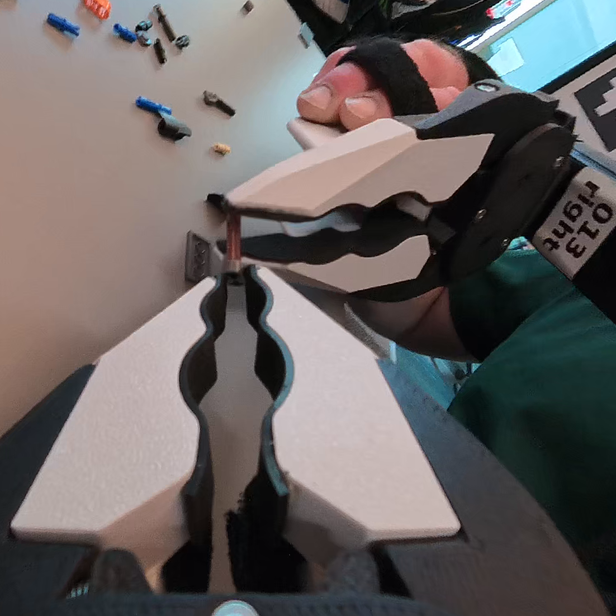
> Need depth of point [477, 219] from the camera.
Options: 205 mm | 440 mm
205 mm
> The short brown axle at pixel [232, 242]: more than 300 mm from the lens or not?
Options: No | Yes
No
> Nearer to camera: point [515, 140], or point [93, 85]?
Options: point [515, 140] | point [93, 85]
point [515, 140]
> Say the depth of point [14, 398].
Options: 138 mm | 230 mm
138 mm
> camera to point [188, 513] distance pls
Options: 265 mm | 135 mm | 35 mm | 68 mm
68 mm
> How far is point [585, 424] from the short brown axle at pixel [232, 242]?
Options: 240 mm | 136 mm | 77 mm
240 mm
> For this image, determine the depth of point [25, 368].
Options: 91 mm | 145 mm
145 mm
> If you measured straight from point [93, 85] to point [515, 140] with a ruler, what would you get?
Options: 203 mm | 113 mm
203 mm
